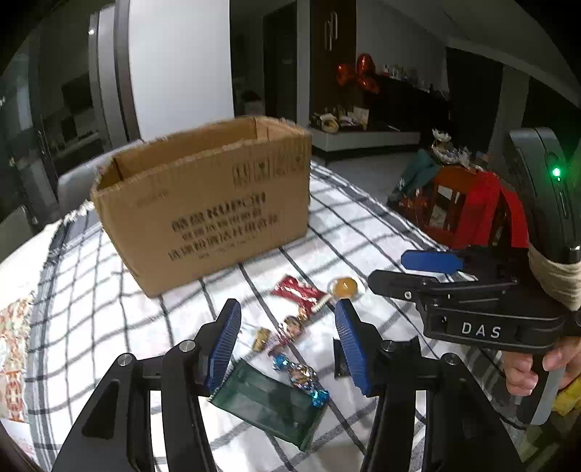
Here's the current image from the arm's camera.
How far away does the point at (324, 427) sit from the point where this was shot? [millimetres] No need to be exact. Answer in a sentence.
The range from the camera to the point at (324, 427) is 140 mm.
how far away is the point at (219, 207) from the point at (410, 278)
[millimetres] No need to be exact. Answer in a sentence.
From the point at (410, 278) to the point at (219, 207) it is 179 mm.
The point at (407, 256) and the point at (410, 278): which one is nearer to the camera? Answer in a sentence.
Weighing the point at (407, 256) against the point at (410, 278) for camera distance, the nearer is the point at (410, 278).
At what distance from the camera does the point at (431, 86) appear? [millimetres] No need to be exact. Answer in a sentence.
The point at (431, 86) sits 2469 mm from the camera.
